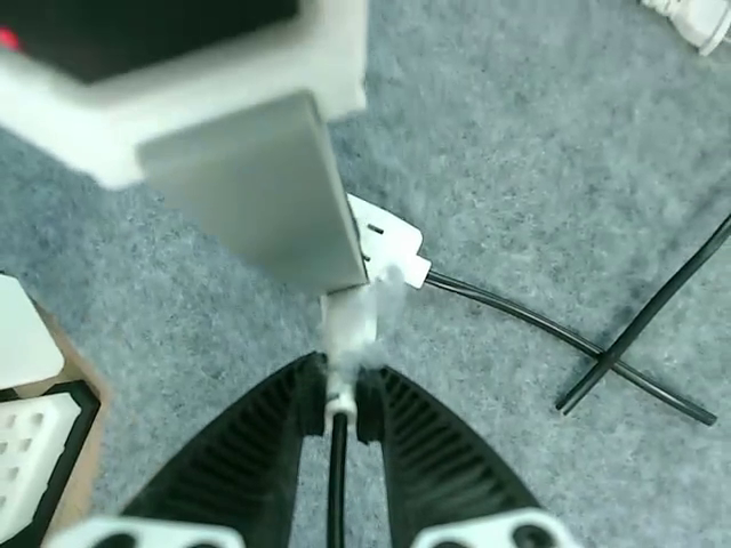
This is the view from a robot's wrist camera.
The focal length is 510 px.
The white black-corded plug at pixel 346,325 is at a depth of 0.13m.
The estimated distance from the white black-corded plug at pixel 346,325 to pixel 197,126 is 0.08m.
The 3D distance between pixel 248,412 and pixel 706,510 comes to 0.19m.
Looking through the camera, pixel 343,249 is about 0.11m away.
